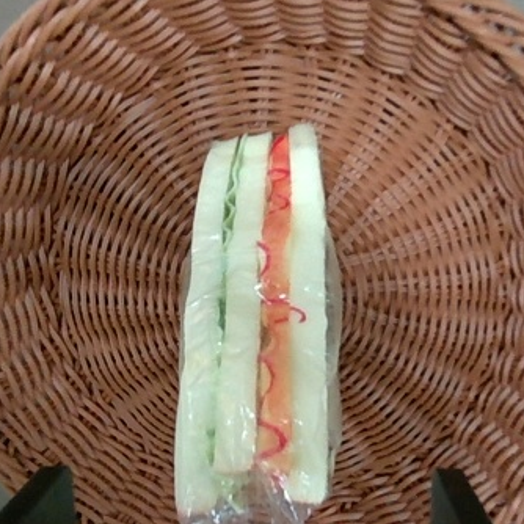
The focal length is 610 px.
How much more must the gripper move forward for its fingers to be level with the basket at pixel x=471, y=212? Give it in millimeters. 121 millimeters
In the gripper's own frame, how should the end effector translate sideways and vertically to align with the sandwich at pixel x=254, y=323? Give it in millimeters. 3 millimeters left, 31 millimeters up
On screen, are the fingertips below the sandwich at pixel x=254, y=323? yes
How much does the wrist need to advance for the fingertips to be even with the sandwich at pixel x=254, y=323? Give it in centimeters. 4.7 centimeters
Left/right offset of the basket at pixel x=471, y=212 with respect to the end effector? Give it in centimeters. 8.9 centimeters right
